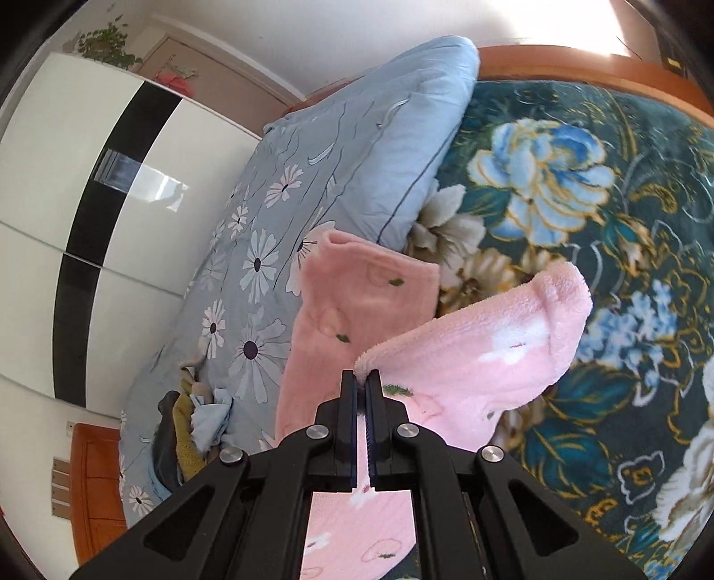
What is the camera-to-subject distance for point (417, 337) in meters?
0.119

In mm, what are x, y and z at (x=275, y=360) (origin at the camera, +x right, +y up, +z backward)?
(-120, -79, -385)

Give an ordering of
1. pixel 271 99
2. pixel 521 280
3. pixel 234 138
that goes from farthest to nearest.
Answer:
pixel 271 99 → pixel 234 138 → pixel 521 280

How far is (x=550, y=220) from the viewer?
220 millimetres

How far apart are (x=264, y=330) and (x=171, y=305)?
1.282m

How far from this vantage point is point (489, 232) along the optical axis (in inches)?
10.60

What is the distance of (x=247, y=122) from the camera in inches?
84.32

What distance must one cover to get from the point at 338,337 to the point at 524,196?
26.9cm

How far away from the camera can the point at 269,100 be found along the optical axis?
2.176 metres

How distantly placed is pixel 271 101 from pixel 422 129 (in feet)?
9.482

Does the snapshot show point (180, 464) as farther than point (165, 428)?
No

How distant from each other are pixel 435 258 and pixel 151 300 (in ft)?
5.065

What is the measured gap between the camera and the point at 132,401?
3.171 ft

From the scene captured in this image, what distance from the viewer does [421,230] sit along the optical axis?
338mm

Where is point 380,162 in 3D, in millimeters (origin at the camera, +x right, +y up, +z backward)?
(31, 184, -314)

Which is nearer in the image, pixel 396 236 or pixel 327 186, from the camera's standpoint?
pixel 396 236

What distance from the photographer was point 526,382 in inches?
5.05
